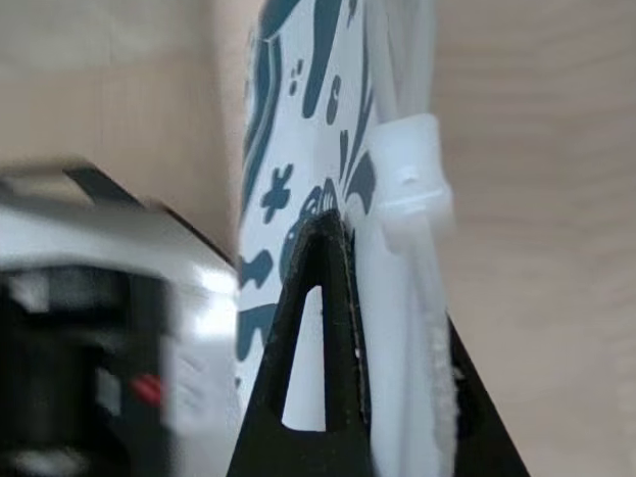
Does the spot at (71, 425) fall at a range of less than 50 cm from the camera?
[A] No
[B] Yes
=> A
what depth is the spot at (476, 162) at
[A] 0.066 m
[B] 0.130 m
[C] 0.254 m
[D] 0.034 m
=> C
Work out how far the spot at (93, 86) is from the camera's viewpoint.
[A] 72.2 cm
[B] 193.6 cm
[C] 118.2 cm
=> C
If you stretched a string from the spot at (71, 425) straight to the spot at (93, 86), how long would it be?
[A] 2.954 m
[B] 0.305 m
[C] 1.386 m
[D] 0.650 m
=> D
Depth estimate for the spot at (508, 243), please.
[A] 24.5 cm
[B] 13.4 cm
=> A
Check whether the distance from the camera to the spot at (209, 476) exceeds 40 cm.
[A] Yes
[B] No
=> A
